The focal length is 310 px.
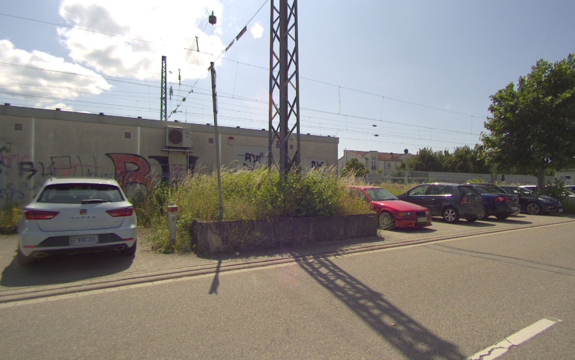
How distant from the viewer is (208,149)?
12616 mm

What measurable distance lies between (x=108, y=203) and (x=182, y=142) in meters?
6.71

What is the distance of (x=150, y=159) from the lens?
38.0ft

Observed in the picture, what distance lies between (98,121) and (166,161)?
8.28 feet

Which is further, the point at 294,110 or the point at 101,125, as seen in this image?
the point at 101,125

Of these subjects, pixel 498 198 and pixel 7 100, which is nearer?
pixel 7 100

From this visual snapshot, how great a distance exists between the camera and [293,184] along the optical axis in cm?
735

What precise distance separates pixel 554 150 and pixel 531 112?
2371 mm

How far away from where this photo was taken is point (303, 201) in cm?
722

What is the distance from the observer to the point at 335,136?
51.7 ft

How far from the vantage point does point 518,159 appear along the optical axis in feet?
61.9

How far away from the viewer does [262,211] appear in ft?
22.4

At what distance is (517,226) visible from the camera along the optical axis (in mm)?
10880

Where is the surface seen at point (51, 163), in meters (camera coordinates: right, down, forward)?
(-7.62, -0.52, 10.11)

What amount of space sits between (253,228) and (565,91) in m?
18.7

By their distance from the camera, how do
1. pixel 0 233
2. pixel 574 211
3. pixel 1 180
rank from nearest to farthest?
pixel 0 233, pixel 1 180, pixel 574 211

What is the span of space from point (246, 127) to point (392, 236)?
7.70 m

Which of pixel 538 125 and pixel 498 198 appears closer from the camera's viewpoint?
pixel 498 198

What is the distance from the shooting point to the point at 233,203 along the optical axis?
6.73 metres

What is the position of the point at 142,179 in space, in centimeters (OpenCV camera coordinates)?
(-527, -2, 1143)

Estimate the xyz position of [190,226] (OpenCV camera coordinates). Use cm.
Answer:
(-205, 95, 666)

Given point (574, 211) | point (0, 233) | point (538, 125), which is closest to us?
point (0, 233)

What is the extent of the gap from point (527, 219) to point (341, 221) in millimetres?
9548
